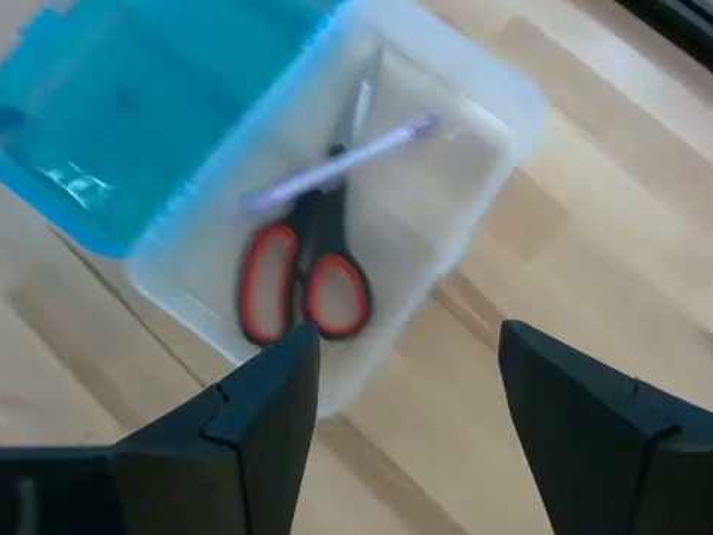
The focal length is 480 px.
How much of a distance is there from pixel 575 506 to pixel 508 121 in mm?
260

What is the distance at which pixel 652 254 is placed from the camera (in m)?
0.28

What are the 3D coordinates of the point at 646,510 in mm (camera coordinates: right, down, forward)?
(37, 31, 59)

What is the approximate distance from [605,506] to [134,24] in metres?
0.36

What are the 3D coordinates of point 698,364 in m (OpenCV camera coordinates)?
(0.195, 0.055, 0.264)

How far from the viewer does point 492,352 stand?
268 millimetres

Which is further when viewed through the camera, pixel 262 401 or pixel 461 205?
pixel 461 205

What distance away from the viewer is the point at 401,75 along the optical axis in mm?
302

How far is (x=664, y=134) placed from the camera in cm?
29.5

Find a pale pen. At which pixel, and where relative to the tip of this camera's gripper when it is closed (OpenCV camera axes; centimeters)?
(340,161), offset (-2.3, -7.9, 16.8)

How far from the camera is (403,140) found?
0.29 meters

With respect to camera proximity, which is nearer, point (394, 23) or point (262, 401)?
point (262, 401)

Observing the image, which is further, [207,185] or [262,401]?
[207,185]

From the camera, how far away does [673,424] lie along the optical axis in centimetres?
6.2

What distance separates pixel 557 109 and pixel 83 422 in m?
0.33

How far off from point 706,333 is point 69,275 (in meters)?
0.37

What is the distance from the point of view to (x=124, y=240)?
0.28 metres

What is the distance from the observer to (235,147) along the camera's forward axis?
0.941ft
